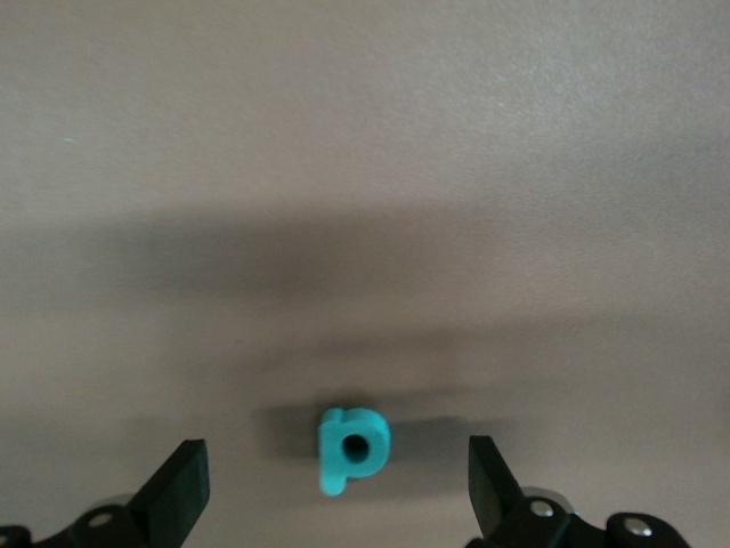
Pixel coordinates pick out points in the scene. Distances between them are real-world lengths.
Find the distance between pixel (x=297, y=328) and pixel (x=280, y=352). Answer: 0.011 m
How far back from the lens is pixel (x=297, y=328)? Answer: 0.154 m
Let me know the depth of pixel (x=199, y=35). Answer: 0.132 m
